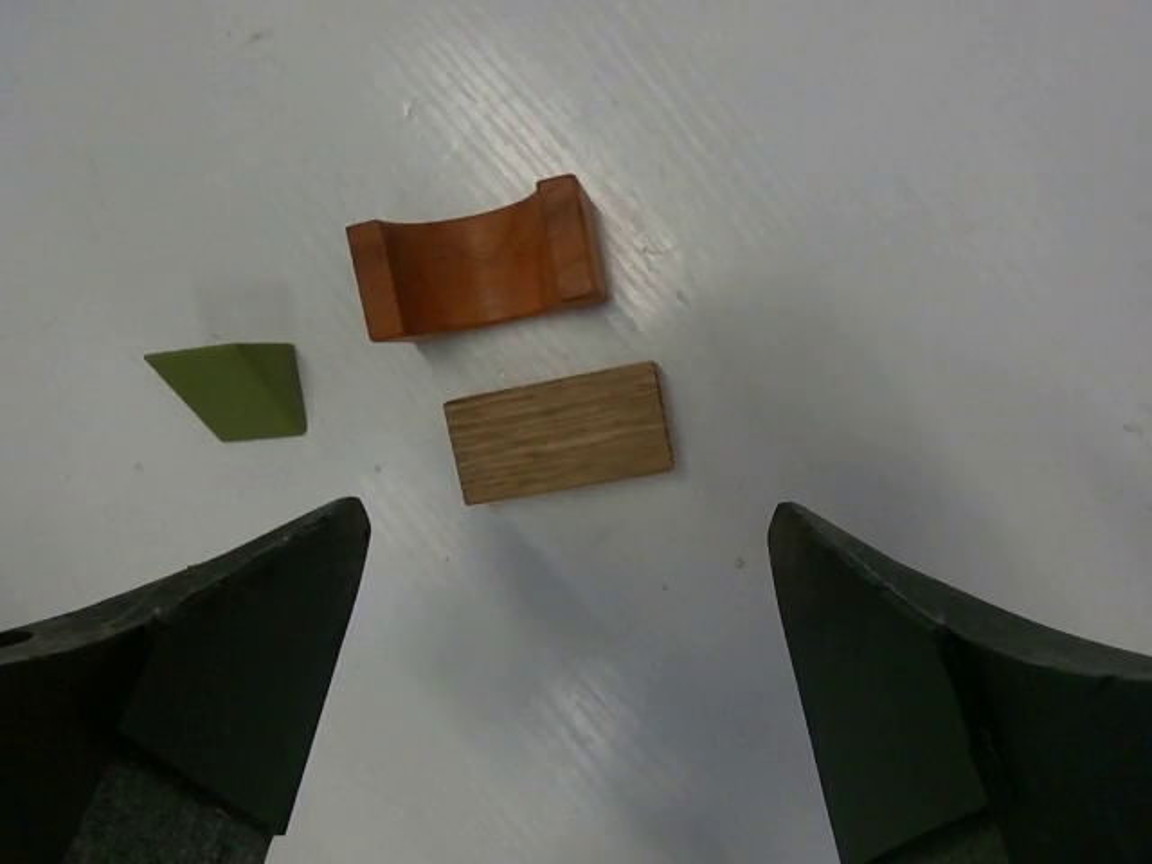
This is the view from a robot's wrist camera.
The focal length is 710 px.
In the robot's view, is the brown block seen at <522, 260> narrower than 0.04 meters? Yes or no?
Yes
Is a finger opening of 0.012 meters too small for the tan-brown rectangle seen at <582, 431>? Yes or no?
Yes
Answer down or up: on screen, which way is the brown block seen at <522, 260> from the tan-brown rectangle seen at <582, 431>?
Up
